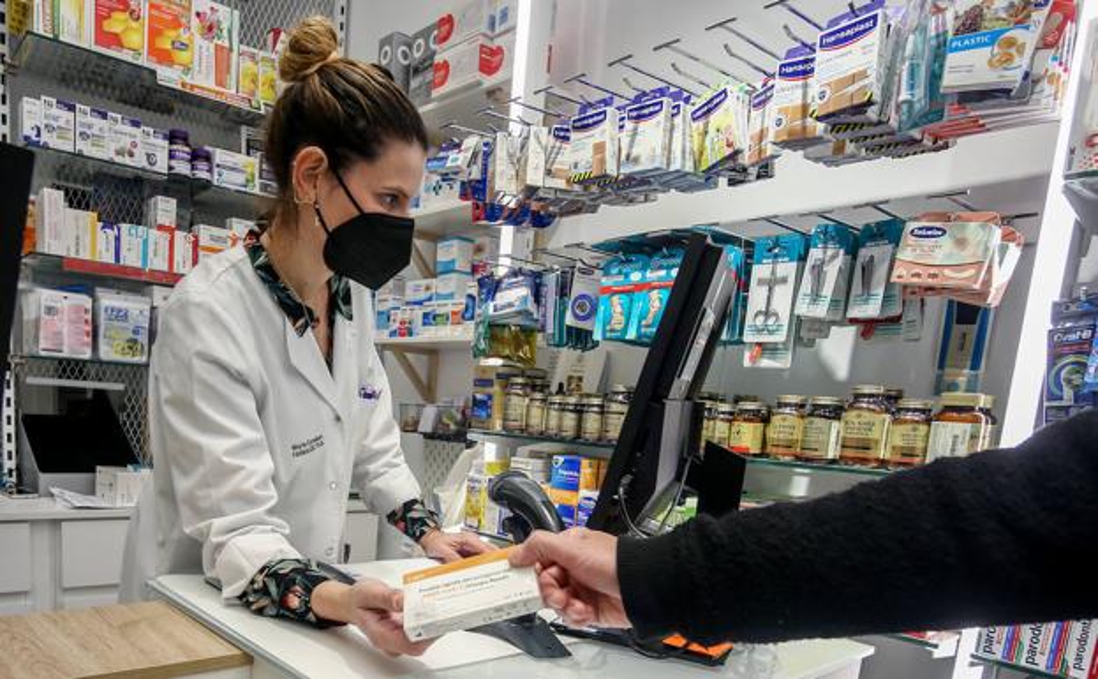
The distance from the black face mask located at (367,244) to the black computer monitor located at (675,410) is 1.6 ft.
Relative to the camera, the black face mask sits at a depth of 3.6 ft.
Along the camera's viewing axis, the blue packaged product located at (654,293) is 4.6 ft out.
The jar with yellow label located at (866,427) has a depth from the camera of 3.9 ft.
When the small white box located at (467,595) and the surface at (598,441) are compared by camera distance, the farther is the surface at (598,441).
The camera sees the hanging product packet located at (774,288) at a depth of 4.3 ft.
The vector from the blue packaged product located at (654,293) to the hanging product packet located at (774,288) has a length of 0.7 ft.
